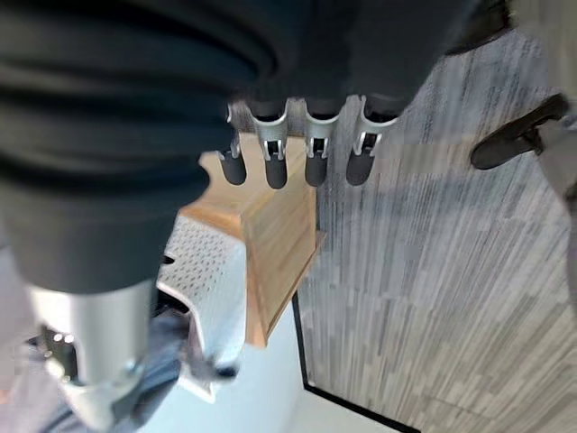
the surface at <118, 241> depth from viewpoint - 60 millimeters
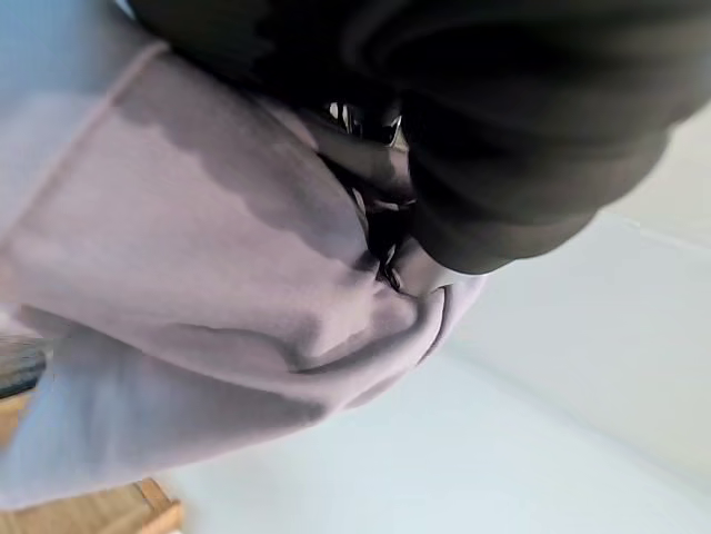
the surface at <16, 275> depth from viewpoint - 67 millimeters
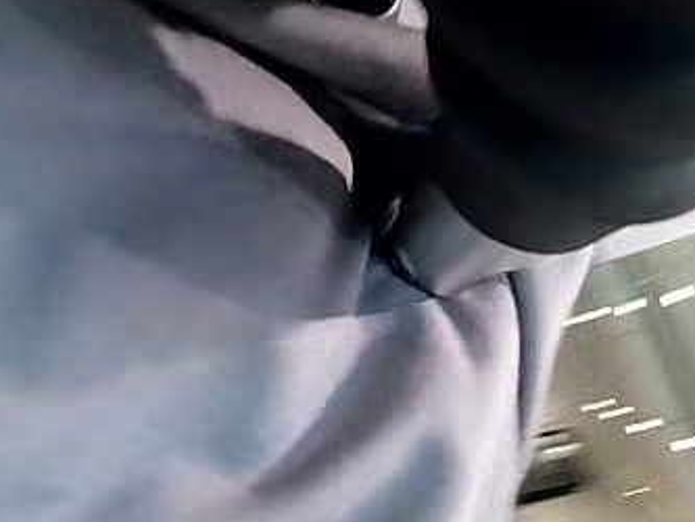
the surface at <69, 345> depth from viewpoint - 67 millimeters
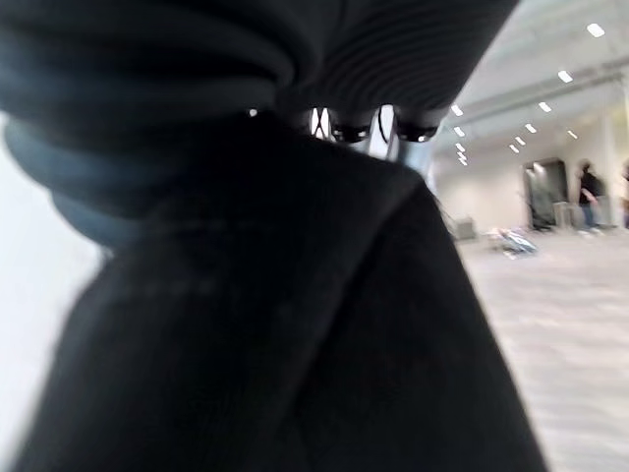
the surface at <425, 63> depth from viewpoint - 79 millimeters
